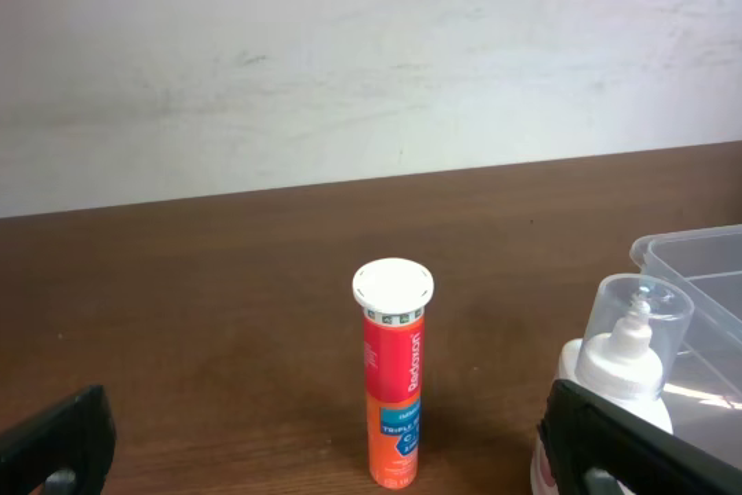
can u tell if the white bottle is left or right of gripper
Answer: right
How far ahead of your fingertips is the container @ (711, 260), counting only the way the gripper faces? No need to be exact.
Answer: 0.17 m
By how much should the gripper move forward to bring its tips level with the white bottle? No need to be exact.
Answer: 0.08 m
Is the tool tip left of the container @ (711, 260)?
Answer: yes
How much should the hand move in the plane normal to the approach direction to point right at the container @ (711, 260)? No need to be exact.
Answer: 0.23 m to the right, 0.05 m down
